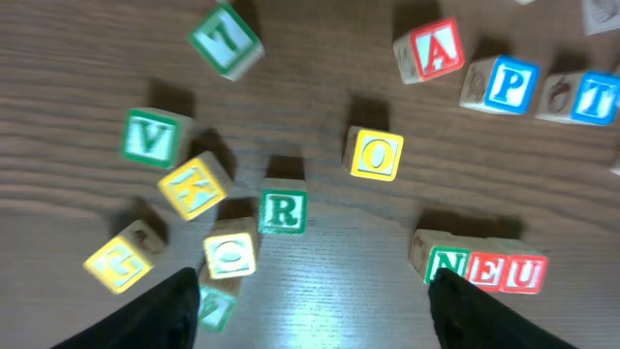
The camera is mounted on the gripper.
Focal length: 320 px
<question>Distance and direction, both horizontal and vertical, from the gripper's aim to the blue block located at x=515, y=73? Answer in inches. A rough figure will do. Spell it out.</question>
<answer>Right by five inches; up by two inches.</answer>
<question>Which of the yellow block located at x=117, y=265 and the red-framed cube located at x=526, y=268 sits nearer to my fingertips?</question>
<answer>The yellow block.</answer>
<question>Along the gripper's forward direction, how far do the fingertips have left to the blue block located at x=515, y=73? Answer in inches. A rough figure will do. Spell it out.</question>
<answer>Five inches.</answer>
